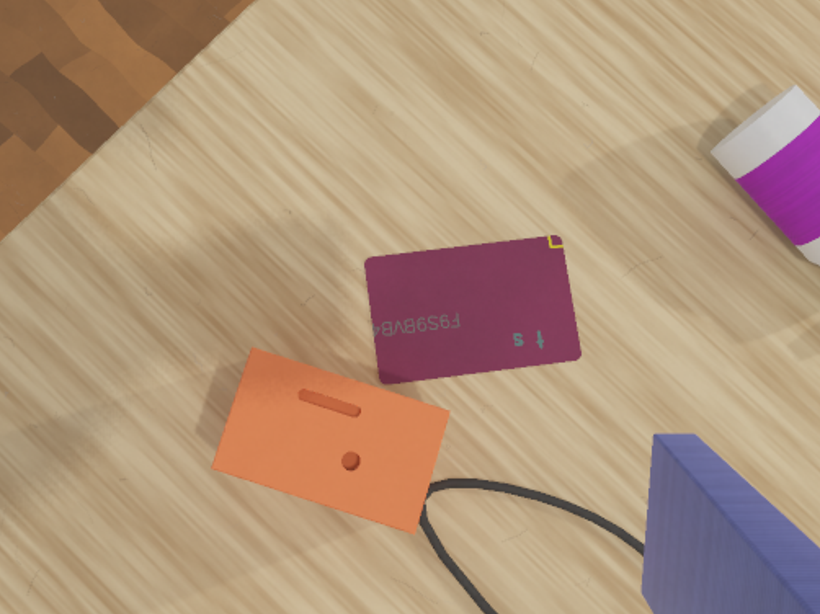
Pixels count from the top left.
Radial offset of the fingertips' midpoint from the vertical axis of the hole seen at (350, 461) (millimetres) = 16
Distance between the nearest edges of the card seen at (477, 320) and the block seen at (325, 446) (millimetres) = 5
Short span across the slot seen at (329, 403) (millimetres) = 4
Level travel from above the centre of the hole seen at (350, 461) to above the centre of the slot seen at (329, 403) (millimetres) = 21
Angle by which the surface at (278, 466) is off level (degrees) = 0
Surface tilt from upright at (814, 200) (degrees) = 50
